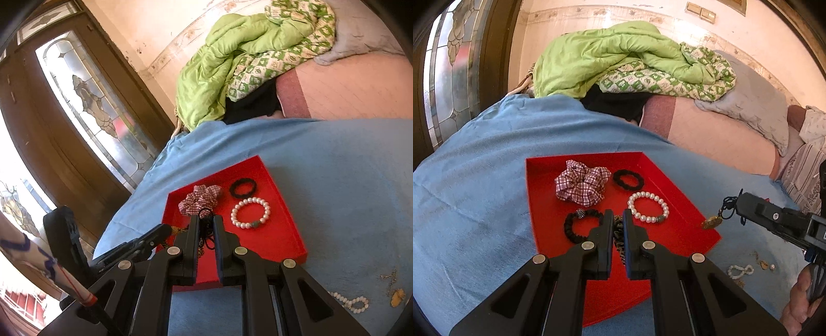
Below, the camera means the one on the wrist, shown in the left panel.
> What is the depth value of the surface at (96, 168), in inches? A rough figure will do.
32 in
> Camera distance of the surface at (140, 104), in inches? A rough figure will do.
39 in
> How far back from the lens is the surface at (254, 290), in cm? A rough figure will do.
5 cm
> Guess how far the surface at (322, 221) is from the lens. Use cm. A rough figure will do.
18 cm
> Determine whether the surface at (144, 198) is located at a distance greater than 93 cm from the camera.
no
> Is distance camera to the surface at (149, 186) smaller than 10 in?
no
